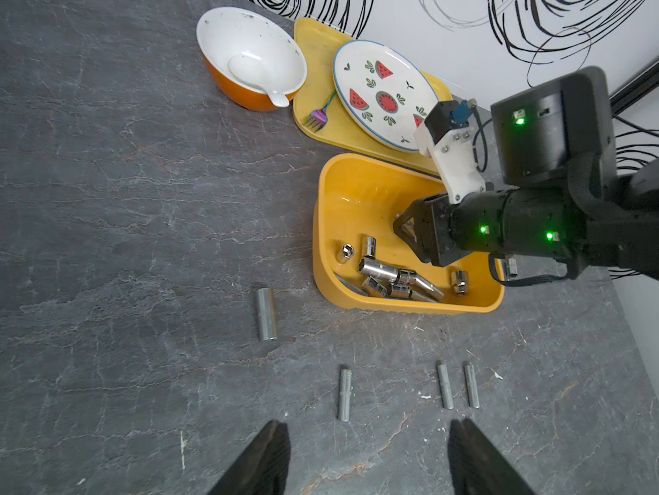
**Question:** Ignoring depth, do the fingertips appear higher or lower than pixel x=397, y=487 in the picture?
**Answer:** Higher.

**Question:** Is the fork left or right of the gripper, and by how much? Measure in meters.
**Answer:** Left by 0.070 m.

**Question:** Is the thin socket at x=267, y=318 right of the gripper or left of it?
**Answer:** Left.

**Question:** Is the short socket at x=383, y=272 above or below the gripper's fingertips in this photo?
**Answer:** Above.

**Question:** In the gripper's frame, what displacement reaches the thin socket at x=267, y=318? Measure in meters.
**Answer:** Left by 0.096 m, down by 0.080 m, forward by 0.167 m.

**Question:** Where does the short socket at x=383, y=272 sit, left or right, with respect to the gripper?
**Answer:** Right.

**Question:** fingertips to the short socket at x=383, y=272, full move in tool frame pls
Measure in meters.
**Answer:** Right by 0.020 m, down by 0.076 m, forward by 0.247 m.

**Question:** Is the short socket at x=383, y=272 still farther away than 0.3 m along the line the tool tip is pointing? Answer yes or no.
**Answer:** No.

